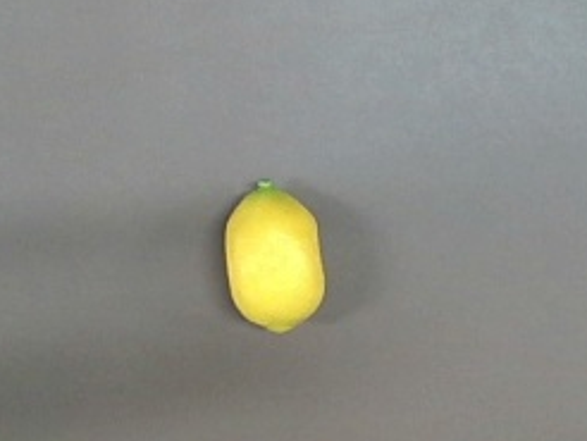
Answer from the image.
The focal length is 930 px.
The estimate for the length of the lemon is 90 millimeters.
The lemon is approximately 58 millimeters in width.
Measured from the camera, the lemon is 543 millimeters away.
